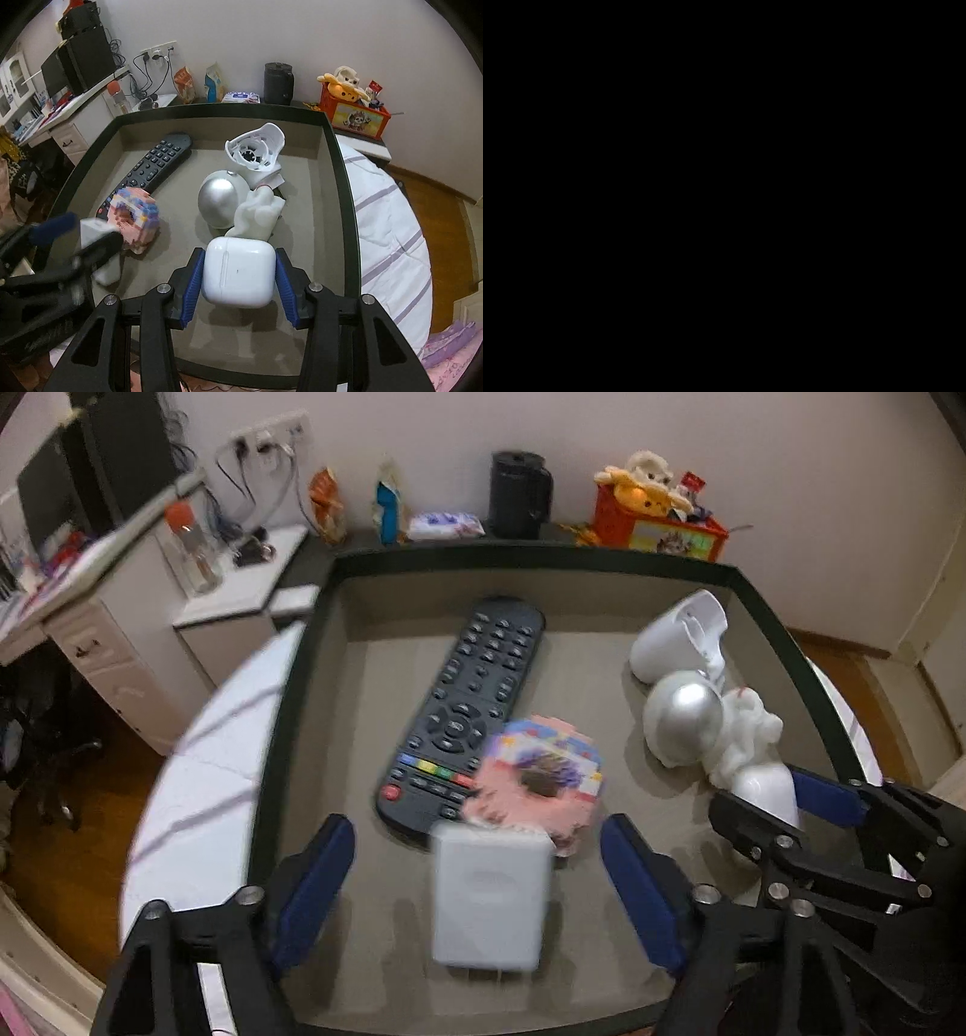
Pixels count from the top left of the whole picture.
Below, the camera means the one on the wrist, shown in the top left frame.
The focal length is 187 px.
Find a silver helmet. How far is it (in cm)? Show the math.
Pixel: (220, 199)
Opposite edges: (208, 224), (234, 171)
Size in the image = √((234 - 208)² + (224 - 171)²) = 59 px
True size ≈ 4.7 cm
Distance from the camera = focal length × true size / size in the image = 187 × 4.7 / 59 = 14.9 cm
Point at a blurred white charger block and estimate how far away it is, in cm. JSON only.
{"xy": [93, 229], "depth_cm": 10.8}
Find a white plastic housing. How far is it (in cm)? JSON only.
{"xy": [256, 151], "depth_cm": 15.7}
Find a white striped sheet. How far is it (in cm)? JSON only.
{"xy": [393, 241], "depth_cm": 14.0}
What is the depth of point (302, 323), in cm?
6.1
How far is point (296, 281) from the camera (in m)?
0.08
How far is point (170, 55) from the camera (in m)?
0.72
